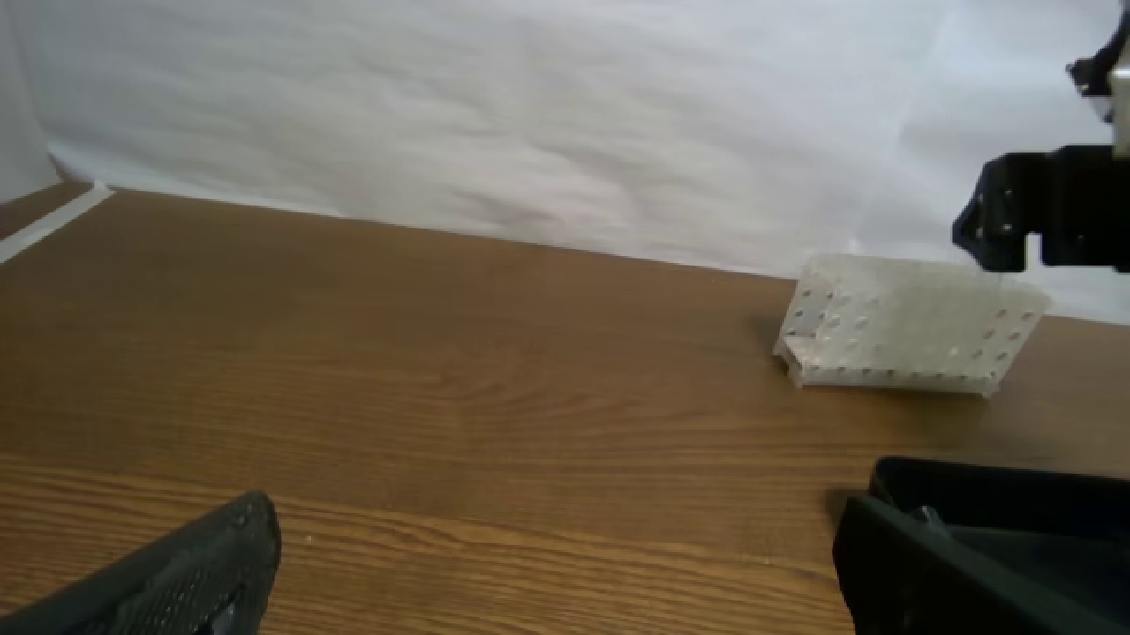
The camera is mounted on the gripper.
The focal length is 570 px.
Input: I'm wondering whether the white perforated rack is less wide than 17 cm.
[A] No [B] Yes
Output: B
